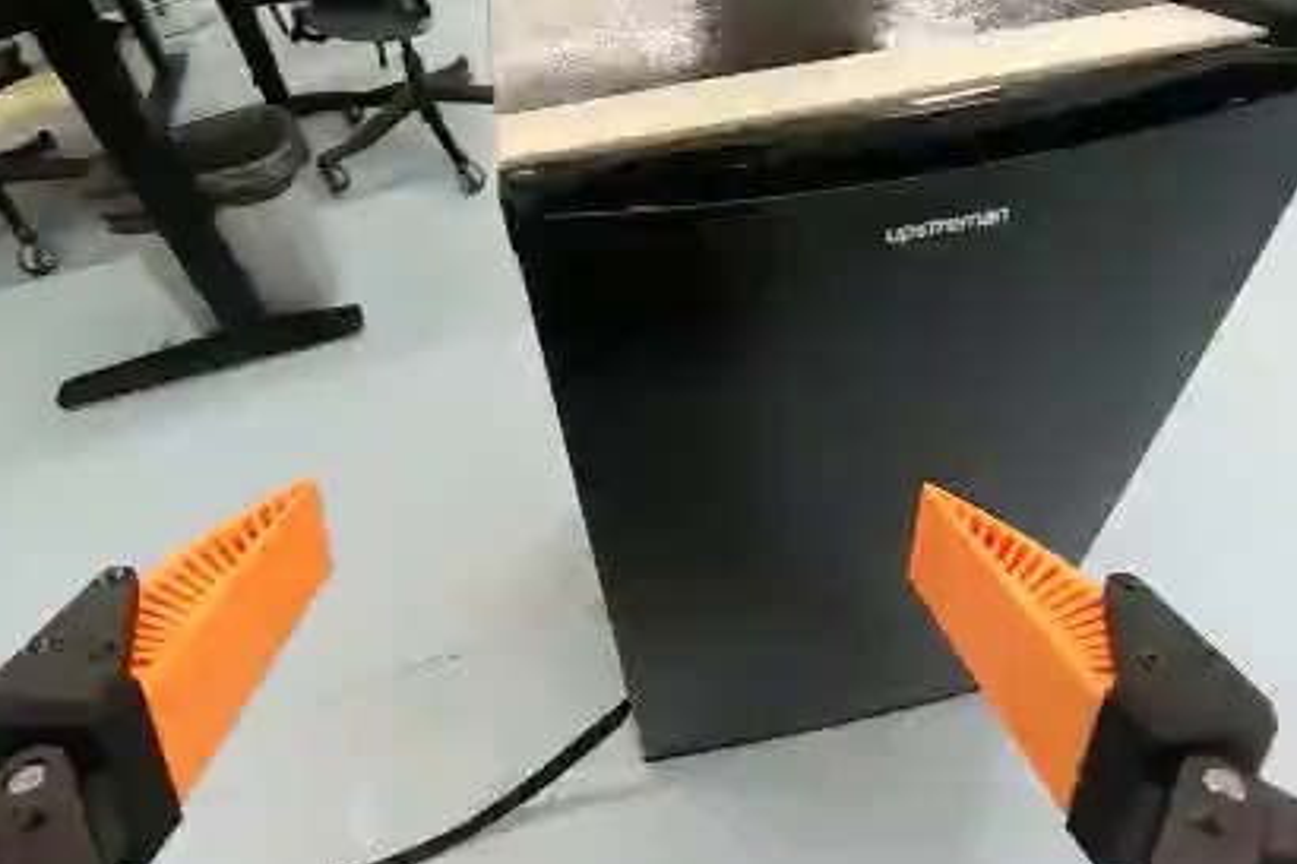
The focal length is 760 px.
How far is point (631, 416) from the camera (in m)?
0.477
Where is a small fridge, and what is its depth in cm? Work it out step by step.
Position in the image: (915, 397)
Edge pixels: (547, 362), (1284, 211)
Size in pixels = √((1284 − 547)² + (362 − 211)²) = 752 px
Real size ≈ 45.8 cm
Distance = focal length × real size / size in pixels = 760 × 45.8 / 752 = 46.3 cm
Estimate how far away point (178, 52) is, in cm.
279.7
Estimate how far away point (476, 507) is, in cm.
117.8
